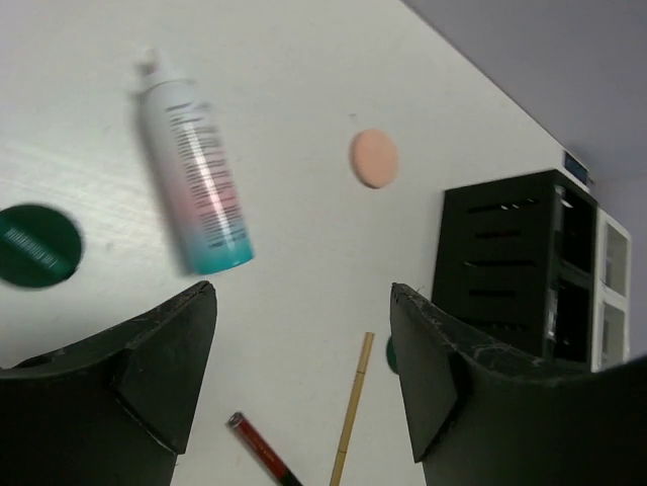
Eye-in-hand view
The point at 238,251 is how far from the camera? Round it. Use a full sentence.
The camera depth at the point at 238,251 is 28 centimetres.
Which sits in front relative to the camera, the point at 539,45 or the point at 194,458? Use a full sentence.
Comparing the point at 539,45 and the point at 194,458, the smaller distance from the camera belongs to the point at 194,458.
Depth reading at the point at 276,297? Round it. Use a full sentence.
Measured from the camera, the point at 276,297 is 34 centimetres away.
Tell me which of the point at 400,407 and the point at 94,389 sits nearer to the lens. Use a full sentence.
In the comparison between the point at 400,407 and the point at 94,389, the closer to the camera is the point at 94,389.
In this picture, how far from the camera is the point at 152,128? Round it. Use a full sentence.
From the viewpoint of this photo, the point at 152,128 is 26 centimetres away.
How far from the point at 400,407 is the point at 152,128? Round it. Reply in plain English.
Straight-line distance, the point at 152,128 to the point at 400,407: 36 centimetres.
